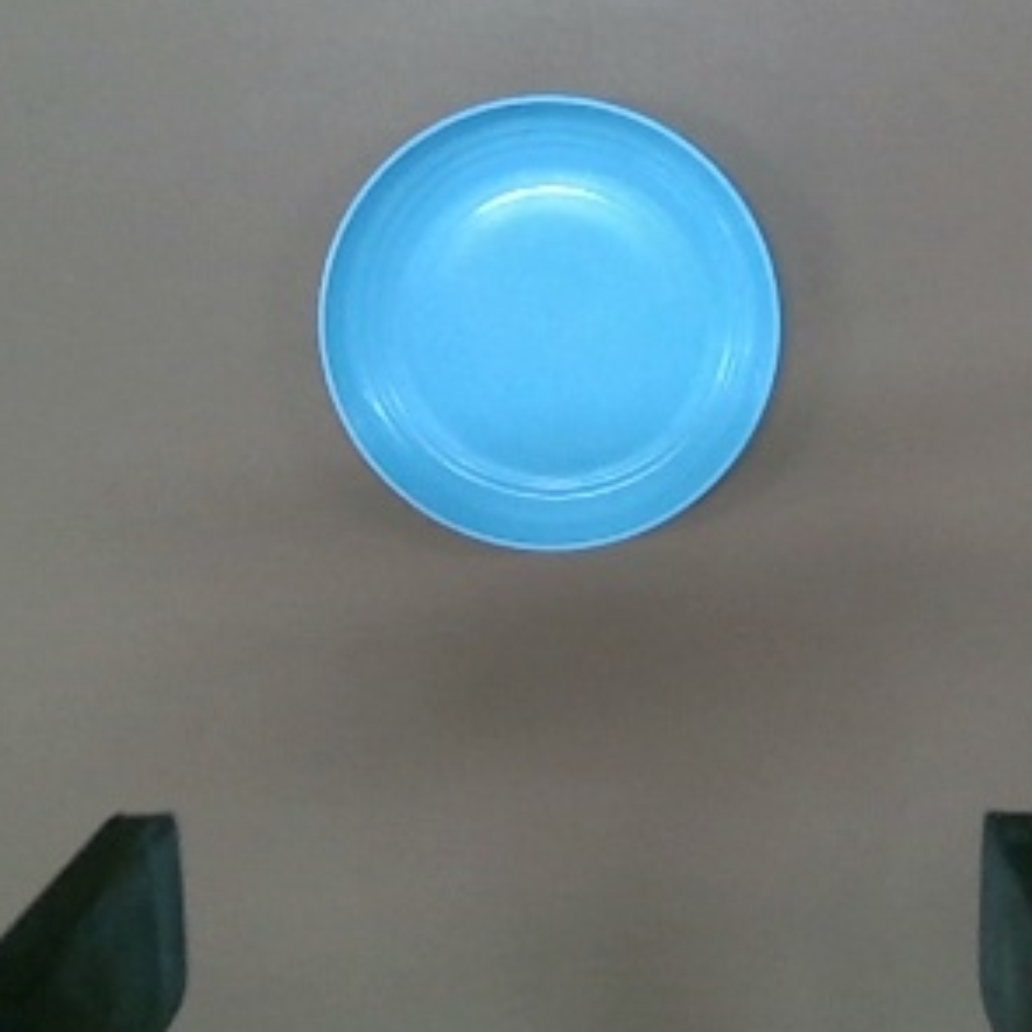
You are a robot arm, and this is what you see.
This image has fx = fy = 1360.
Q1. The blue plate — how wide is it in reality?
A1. 20 centimetres

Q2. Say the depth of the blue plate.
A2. 60 centimetres

